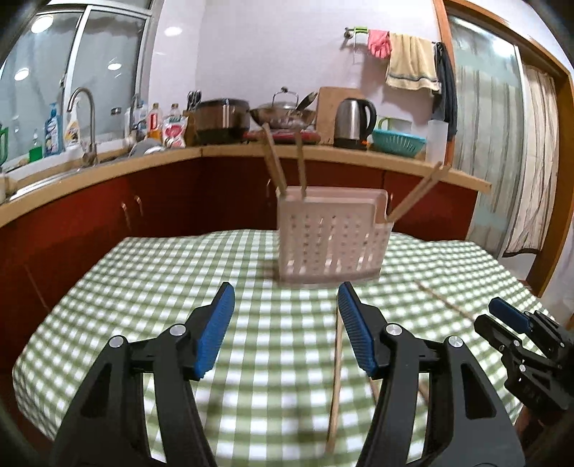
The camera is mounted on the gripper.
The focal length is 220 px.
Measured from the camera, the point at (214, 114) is 88.3 centimeters away.
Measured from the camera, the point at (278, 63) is 108.5 centimeters away.
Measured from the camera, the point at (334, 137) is 87.5 centimeters away.
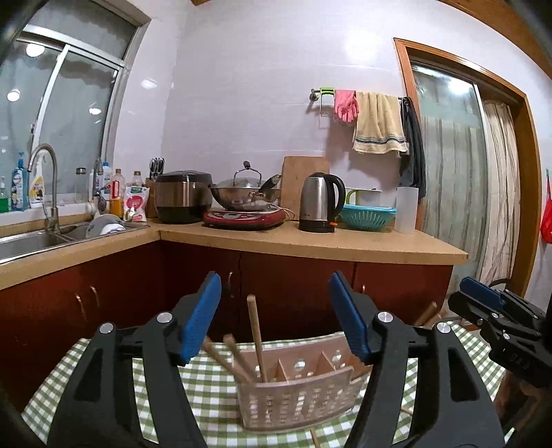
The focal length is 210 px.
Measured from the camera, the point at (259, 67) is 113.0 centimeters away.
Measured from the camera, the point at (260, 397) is 17.8 centimeters away.
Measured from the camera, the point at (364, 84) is 99.9 centimeters away.
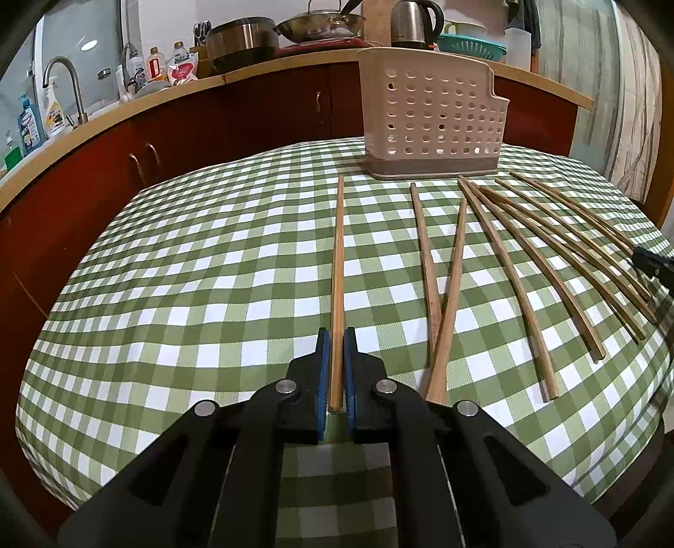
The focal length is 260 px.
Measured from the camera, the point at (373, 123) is 23.6 centimeters away.
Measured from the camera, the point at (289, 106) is 65.5 centimeters away.
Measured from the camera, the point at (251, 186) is 28.8 centimeters away.
